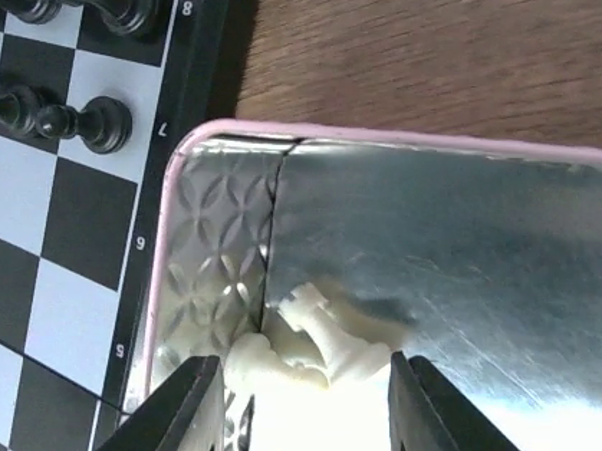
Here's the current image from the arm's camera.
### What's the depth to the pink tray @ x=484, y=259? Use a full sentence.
By my estimate, the pink tray @ x=484, y=259 is 5.0 inches from the camera.

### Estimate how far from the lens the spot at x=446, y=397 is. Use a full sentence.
The spot at x=446, y=397 appears at a camera distance of 3.1 inches.

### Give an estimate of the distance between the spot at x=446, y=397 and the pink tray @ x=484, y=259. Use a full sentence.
The straight-line distance between the spot at x=446, y=397 and the pink tray @ x=484, y=259 is 2.2 inches.

